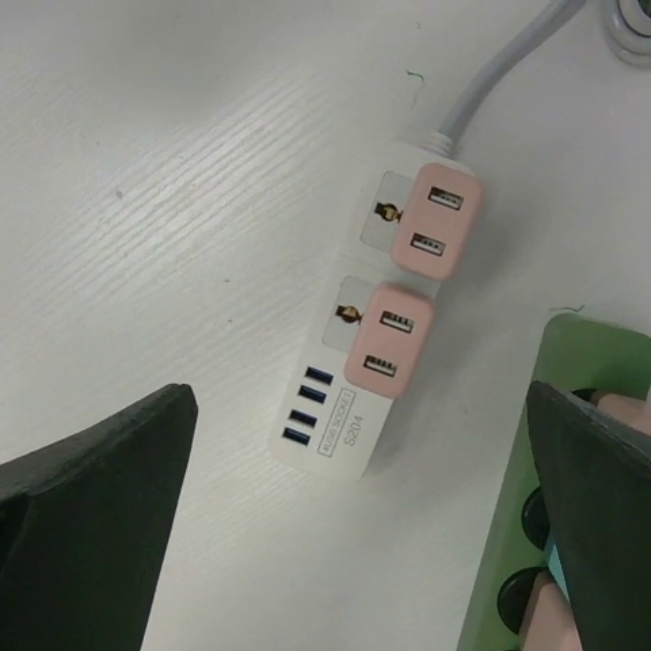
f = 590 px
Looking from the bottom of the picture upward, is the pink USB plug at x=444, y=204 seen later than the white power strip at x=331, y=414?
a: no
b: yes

b

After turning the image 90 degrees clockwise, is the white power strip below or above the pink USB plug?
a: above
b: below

a

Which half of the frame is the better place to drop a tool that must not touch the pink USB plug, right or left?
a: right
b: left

b

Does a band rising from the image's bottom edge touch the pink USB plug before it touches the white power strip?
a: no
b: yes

a

